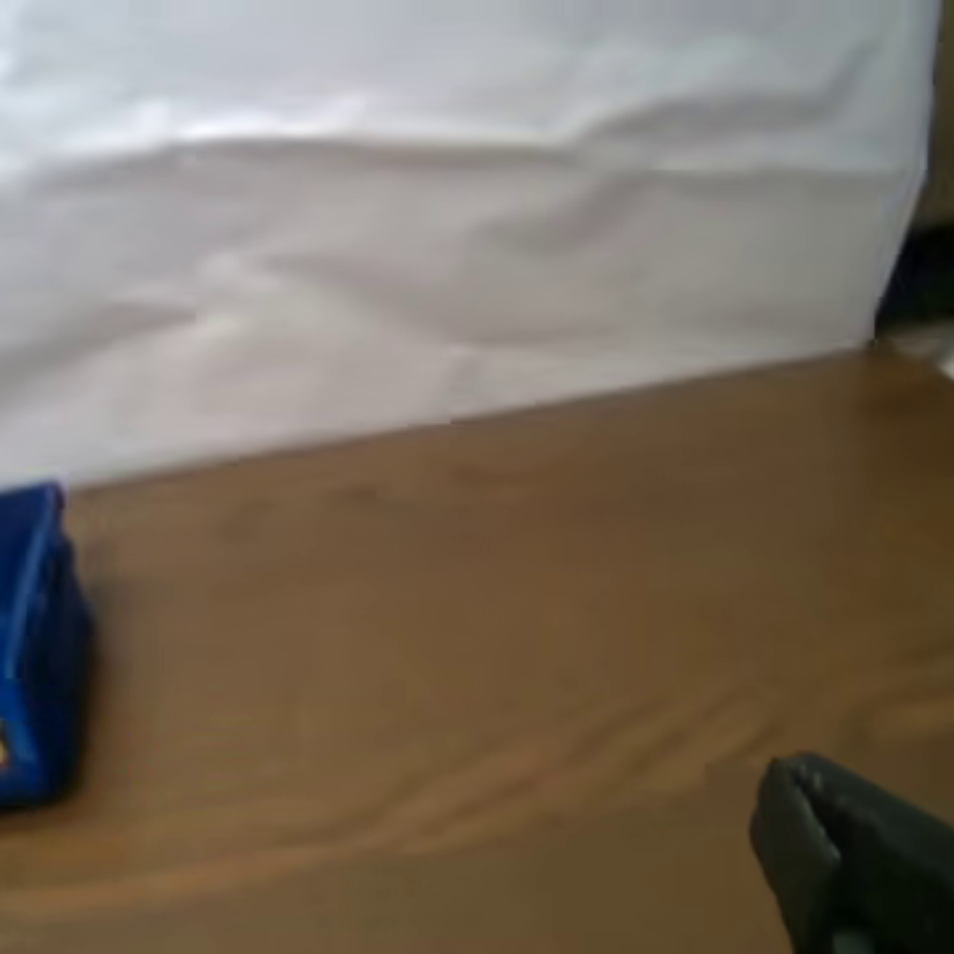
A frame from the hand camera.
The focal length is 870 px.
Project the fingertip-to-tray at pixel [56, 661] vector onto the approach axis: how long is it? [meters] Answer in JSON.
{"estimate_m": 0.248}
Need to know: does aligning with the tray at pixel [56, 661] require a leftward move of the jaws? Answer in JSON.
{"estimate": true}
